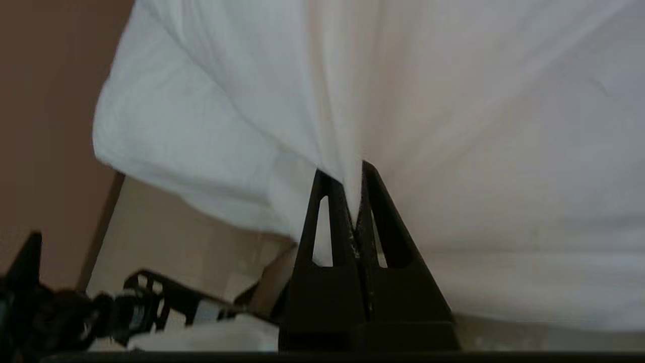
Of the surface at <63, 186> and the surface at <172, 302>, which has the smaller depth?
The surface at <172, 302>
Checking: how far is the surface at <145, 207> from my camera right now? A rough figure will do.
1.5 meters
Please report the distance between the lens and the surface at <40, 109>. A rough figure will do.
1.2 meters
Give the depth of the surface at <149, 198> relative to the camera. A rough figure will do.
1.5 meters
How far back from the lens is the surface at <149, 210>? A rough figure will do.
1.5 meters
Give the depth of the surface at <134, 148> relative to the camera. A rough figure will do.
0.7 meters
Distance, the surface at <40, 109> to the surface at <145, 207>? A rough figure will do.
0.5 meters
